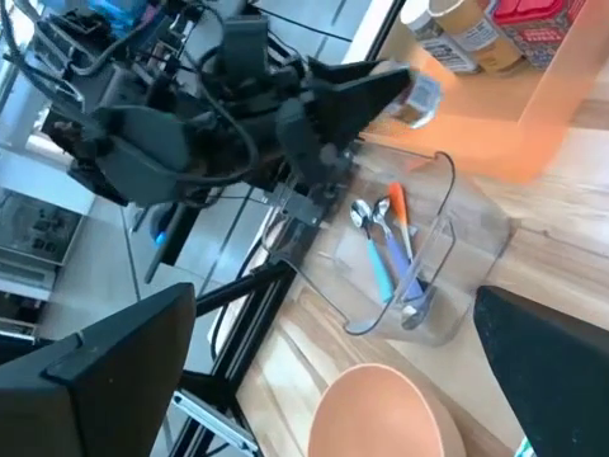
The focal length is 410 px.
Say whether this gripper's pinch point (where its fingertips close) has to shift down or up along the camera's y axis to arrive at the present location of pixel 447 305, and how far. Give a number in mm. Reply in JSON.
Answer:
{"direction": "down", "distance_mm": 56}

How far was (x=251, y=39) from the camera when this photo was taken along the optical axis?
300mm

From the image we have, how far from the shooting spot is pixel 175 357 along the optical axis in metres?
0.09

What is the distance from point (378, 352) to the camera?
0.45 meters

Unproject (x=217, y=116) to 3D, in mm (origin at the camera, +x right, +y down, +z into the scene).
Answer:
(-67, -86, 316)

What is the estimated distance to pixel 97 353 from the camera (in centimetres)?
6.6

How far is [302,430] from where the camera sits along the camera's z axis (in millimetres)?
501

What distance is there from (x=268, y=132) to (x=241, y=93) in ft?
0.12

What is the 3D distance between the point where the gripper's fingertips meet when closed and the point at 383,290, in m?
0.37

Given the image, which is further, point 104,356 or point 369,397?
point 369,397

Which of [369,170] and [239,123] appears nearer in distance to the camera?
[239,123]

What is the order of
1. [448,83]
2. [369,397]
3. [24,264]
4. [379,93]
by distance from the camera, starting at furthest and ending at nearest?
[24,264] > [448,83] > [369,397] > [379,93]

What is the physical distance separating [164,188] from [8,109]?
5.09 metres

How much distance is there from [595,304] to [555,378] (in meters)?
0.28

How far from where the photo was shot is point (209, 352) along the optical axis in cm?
75.1

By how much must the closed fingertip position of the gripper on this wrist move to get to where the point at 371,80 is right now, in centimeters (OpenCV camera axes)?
(3.9, -12.6, 19.0)

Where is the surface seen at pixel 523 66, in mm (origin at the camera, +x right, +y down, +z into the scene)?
(226, -167, 425)

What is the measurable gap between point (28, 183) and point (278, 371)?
495.1 centimetres

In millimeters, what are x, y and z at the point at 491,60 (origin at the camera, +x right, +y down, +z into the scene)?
(192, -173, 423)

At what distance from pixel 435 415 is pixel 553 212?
0.654ft

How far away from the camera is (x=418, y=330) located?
1.340ft

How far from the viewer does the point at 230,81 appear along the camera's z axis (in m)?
0.32

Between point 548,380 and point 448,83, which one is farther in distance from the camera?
point 448,83

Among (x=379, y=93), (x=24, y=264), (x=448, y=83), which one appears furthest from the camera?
(x=24, y=264)

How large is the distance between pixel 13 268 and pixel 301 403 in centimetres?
523.3

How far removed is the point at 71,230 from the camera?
4799 mm

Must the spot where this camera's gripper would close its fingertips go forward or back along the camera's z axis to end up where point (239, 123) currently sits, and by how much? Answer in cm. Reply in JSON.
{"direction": "forward", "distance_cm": 20.6}
